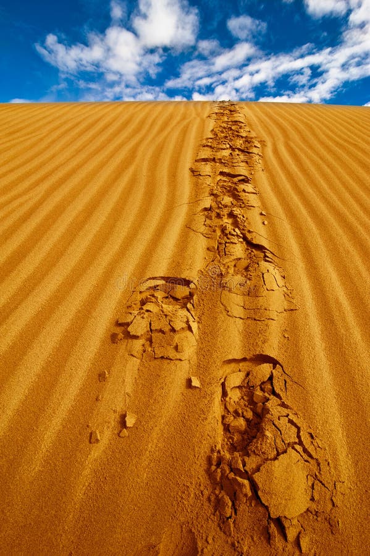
narrower than 24 centimeters, the broken sand chunk at pixel [284, 485]?
yes
What's the distance from my viewpoint to the deep footprint in sand at pixel [269, 456]? Roughly is fine.
58 centimeters
Ignore everything else; how wide is the deep footprint in sand at pixel [269, 456]? Roughly is fine.
20 centimeters
How far away from the viewer does the broken sand chunk at pixel [284, 485] sit? Roughly is fine.
55 centimeters
